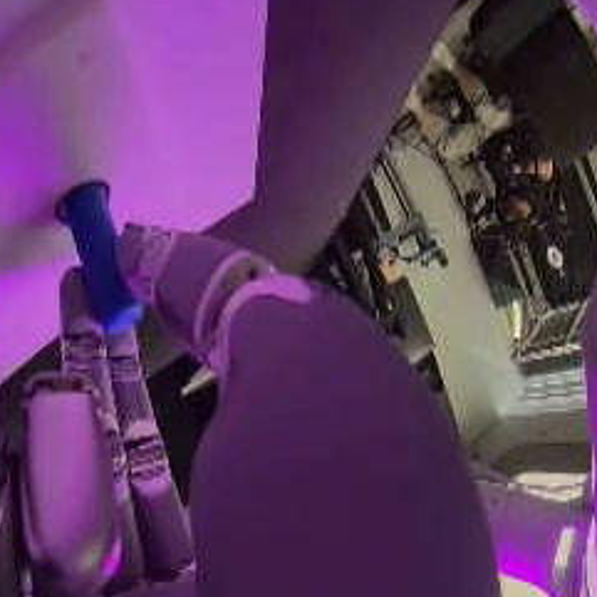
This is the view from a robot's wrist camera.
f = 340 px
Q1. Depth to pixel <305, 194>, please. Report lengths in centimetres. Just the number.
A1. 29.8

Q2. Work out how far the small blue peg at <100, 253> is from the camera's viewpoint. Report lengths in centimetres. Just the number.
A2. 9.8

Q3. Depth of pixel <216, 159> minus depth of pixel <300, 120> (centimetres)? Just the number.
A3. -2.6

